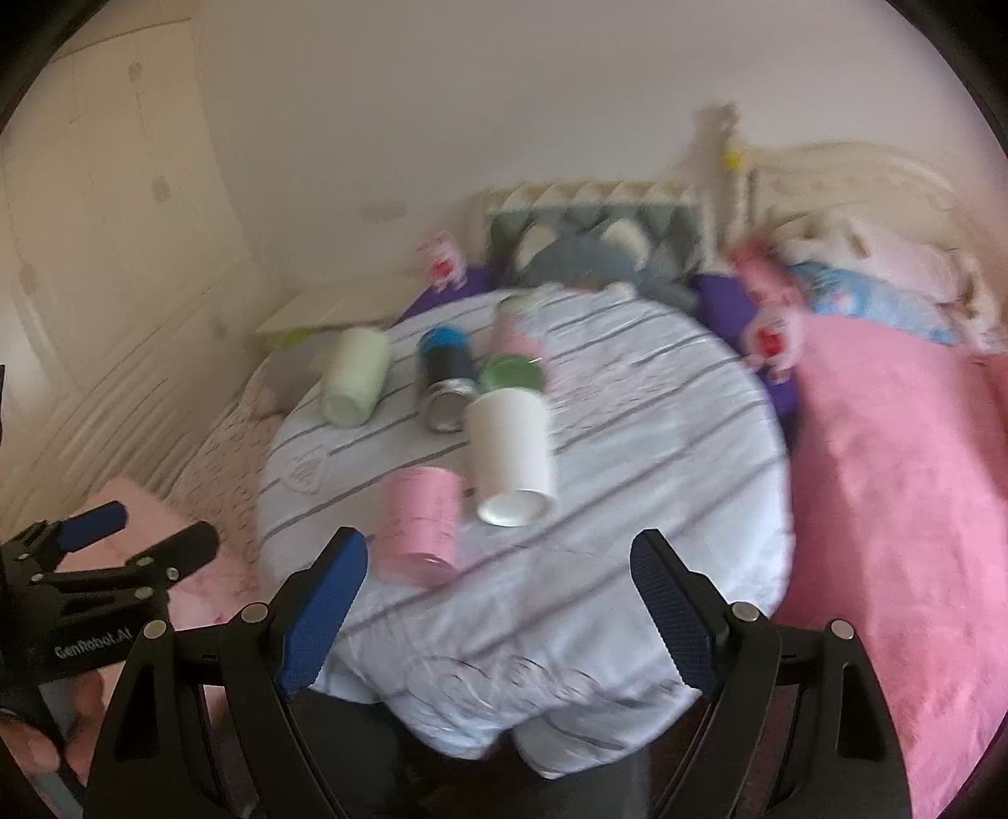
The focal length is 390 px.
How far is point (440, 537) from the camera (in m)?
0.241
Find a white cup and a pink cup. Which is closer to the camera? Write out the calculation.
White cup: pixel (505, 422), depth ~ 28.5 cm
Pink cup: pixel (414, 544), depth ~ 23.1 cm
Depths: 23.1 < 28.5
Closer to the camera: pink cup
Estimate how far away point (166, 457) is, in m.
1.327
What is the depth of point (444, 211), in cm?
129.3
